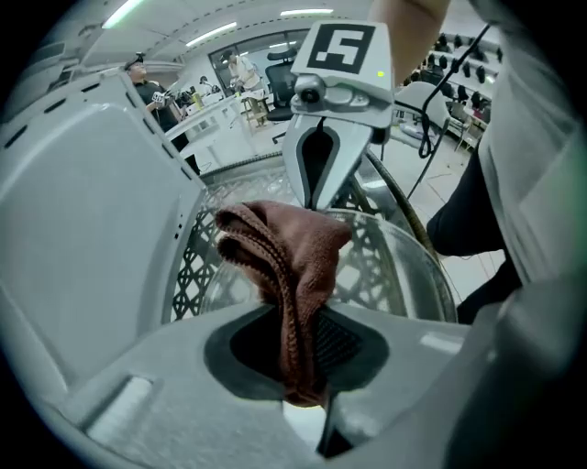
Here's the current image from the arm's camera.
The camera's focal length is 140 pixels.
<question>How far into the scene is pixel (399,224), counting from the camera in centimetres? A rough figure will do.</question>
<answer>~15 cm</answer>
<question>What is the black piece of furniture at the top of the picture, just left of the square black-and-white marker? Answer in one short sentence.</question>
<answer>It is an office chair.</answer>
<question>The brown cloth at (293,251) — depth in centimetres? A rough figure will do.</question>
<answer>~10 cm</answer>
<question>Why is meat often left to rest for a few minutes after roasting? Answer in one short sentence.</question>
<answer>Resting helps the meat hold on to its juices when it is cut.</answer>
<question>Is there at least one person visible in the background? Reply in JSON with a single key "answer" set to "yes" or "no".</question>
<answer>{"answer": "yes"}</answer>
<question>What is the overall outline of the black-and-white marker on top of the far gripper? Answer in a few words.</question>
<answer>Roughly square</answer>
